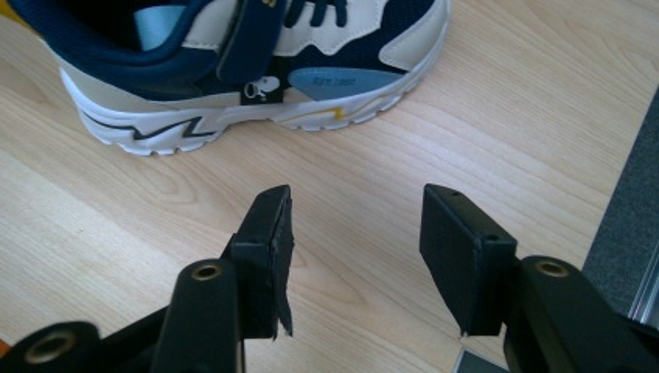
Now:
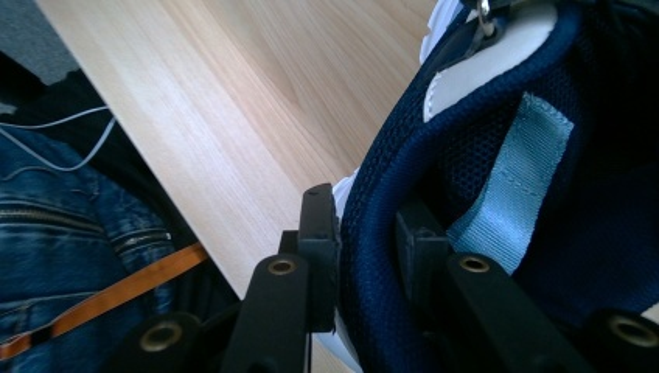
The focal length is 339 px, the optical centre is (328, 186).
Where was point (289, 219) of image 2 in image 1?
[72, 233]
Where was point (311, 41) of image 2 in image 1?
hidden
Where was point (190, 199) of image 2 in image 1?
out of view
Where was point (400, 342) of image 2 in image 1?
on the gripper
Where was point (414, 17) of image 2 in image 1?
out of view
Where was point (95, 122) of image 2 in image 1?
out of view
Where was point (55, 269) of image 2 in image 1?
out of view
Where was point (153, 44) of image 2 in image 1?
out of view
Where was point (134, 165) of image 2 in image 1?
out of view
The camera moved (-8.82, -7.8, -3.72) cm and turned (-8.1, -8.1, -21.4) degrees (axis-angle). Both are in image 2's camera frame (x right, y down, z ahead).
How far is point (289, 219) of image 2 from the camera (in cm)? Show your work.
Match in image 1: (72, 233)
Lens distortion: small
Corrected for the turn = (72, 233) rotated by (8.1, 8.1, 21.4) degrees = (147, 103)
Parallax in x = 147 - 289 = -142 px
Pixels from centre = 147 - 328 = -181 px
Depth = (focal length · move right - pixels from centre · move ahead) / parallax = (339 · (-8.82) - (-181) · (-3.72)) / (-142) = (-2989.98 - 673.32) / (-142) = -3663.3 / (-142) = 25.8 cm
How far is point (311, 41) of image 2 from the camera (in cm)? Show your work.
Match in image 1: hidden, so can't triangulate
Estimated depth ≈ 26.3 cm
